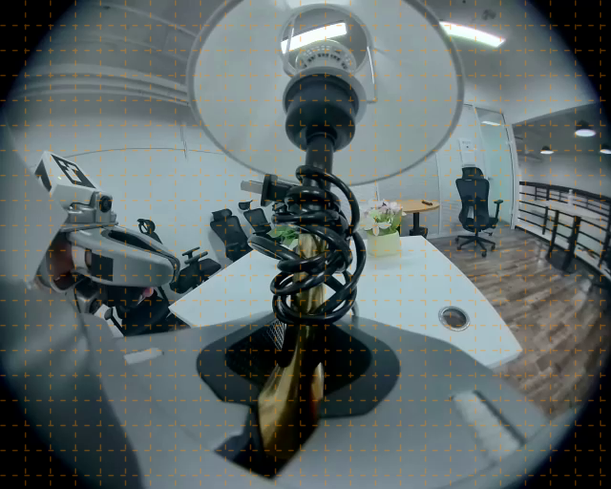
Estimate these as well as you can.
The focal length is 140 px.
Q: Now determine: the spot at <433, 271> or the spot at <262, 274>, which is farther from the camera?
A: the spot at <262, 274>
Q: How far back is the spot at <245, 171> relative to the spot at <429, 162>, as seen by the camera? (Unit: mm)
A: around 1022 millimetres
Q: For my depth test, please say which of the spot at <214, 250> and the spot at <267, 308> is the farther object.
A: the spot at <214, 250>
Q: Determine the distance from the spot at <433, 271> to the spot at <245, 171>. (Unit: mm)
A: around 3177 millimetres
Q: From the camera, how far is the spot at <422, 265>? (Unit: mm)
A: around 359 millimetres
